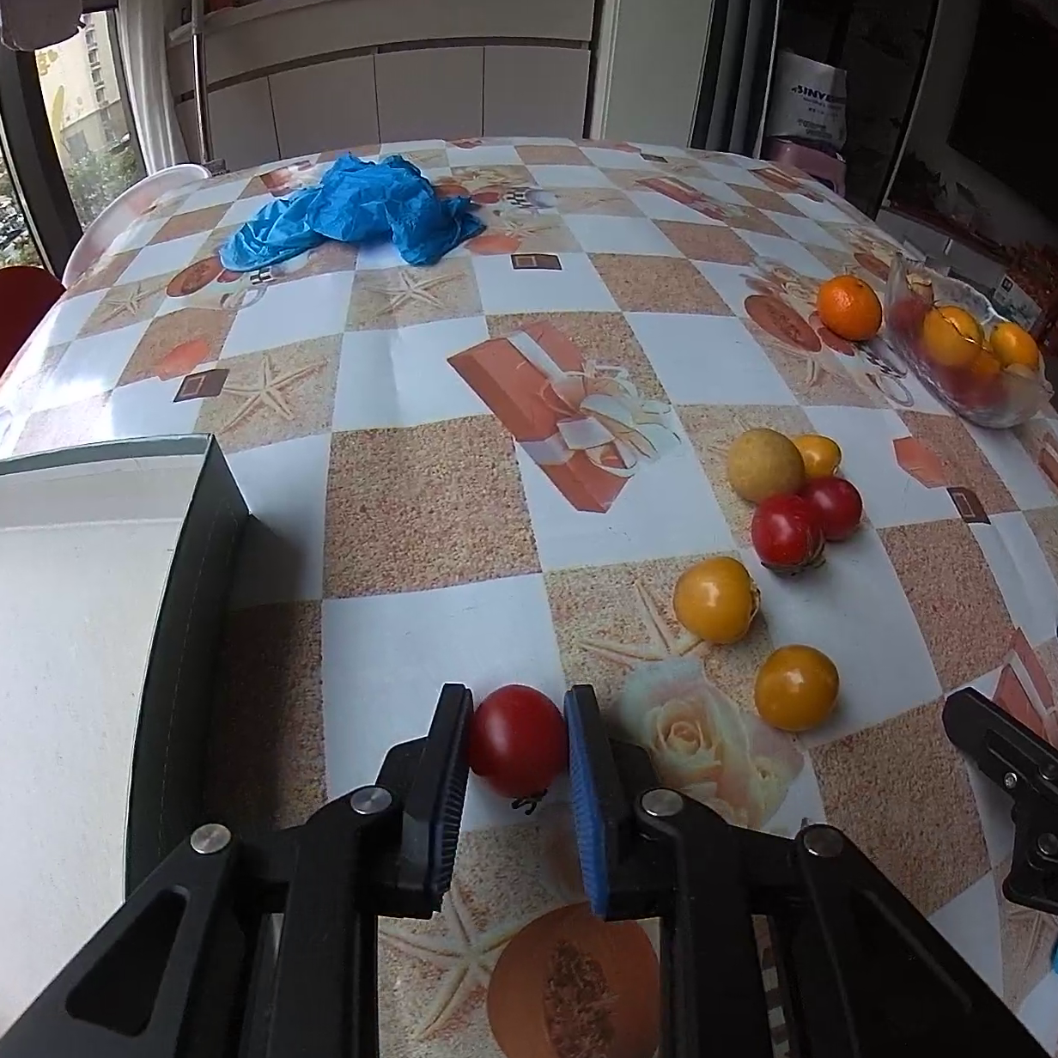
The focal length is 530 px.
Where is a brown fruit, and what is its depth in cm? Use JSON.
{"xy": [763, 464], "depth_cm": 15.0}
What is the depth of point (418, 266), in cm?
24.3
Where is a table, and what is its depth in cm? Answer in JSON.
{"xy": [419, 511], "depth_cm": 16.1}
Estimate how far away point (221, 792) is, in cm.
11.2
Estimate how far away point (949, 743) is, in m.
0.12
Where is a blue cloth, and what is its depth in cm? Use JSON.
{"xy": [359, 206], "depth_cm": 23.5}
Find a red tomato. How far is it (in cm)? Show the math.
Position in the image: (516, 738)
Endpoints: (476, 707), (558, 776)
Size in the image = √((558 - 476)² + (776 - 707)²) = 107 px
Physical size ≈ 2.3 cm
Depth = focal length · physical size / size in the image = 530 · 2.3 / 107 = 11.4 cm
